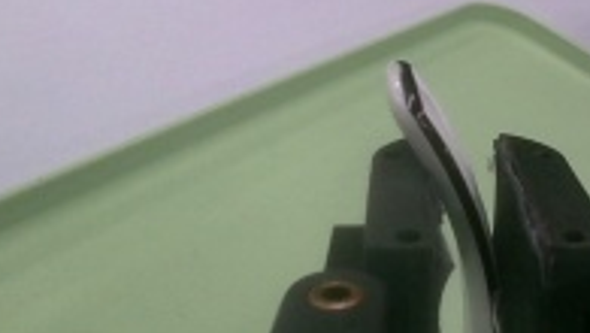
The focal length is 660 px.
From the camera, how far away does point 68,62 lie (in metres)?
0.267

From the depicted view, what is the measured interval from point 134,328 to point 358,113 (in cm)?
13.4

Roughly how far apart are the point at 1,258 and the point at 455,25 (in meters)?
0.257

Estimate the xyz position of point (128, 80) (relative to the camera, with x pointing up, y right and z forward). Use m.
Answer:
(0.034, -0.063, 0.266)

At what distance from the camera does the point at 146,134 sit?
226 mm

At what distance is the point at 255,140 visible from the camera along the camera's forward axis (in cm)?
25.0

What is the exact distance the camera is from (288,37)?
0.317 metres

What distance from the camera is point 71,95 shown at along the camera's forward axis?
0.252m

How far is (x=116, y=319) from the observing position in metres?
0.185

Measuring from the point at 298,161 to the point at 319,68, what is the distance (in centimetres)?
5.2

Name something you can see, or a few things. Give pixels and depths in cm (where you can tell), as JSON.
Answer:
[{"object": "spoon", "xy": [425, 98]}, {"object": "tray", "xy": [134, 289], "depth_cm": 19.3}]

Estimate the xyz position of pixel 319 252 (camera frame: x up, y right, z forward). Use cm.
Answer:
(-2.8, 0.9, 21.7)

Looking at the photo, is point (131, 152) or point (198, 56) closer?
point (131, 152)

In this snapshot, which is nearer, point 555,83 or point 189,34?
point 189,34

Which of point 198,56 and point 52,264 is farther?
point 198,56

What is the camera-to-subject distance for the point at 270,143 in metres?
0.251

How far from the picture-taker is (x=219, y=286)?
0.199 metres
